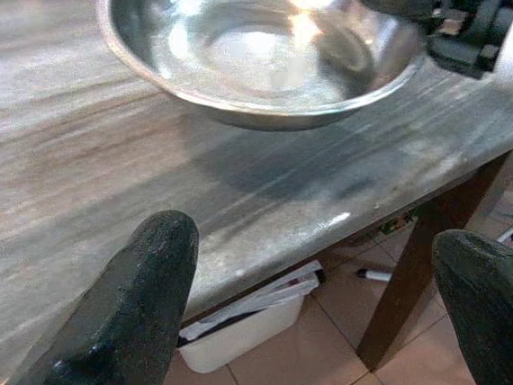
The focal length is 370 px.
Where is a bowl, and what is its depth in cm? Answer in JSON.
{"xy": [270, 54], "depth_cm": 23.1}
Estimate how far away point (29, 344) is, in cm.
14.2
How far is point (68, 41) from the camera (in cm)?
29.4
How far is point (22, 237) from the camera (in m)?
0.17
